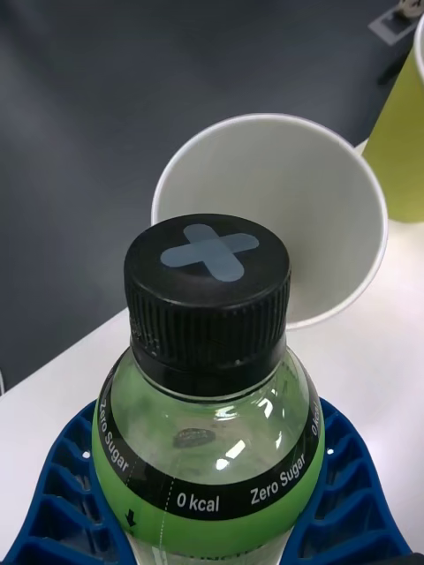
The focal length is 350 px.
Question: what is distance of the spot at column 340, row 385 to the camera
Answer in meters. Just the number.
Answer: 0.48

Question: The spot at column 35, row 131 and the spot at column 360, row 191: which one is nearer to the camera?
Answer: spot at column 360, row 191

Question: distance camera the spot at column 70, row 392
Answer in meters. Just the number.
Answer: 0.49

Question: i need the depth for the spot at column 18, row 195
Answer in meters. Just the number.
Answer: 1.38

